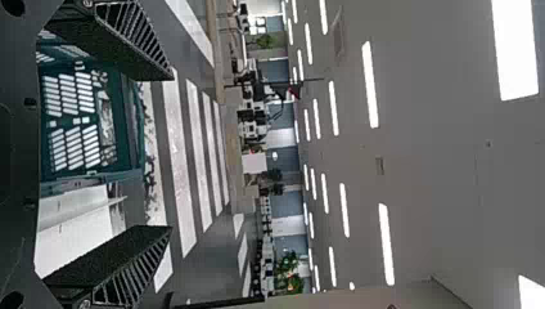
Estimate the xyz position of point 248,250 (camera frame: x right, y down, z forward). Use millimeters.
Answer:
(-761, 3091, 8854)

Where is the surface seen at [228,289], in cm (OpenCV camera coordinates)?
(-83.7, 255.5, 522.1)

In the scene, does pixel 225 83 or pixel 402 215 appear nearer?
pixel 402 215

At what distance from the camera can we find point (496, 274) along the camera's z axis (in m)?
2.082

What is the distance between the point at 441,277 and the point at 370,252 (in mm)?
2209

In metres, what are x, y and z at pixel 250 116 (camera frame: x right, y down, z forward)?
(-0.752, -1.218, 9.280)

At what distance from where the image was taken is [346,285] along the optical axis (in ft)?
22.956

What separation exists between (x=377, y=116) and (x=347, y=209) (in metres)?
2.867

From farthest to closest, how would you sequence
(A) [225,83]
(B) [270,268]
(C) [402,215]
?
(B) [270,268] → (A) [225,83] → (C) [402,215]

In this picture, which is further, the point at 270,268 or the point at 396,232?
the point at 270,268

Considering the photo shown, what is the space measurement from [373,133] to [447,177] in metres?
1.831

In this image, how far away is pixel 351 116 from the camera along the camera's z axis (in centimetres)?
529.9

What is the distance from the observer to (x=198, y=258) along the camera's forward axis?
3647 mm

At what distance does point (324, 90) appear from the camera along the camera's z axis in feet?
24.075

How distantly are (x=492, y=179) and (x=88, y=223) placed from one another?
2.474m

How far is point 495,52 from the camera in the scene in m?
1.892

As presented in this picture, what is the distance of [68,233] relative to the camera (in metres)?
0.480

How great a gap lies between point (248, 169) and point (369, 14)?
231.85 inches

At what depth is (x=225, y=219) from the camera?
5.666 meters

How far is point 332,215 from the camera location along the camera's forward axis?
8045mm

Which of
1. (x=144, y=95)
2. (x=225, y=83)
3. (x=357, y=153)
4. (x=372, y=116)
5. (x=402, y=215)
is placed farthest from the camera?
(x=225, y=83)

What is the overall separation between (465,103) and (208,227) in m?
3.630
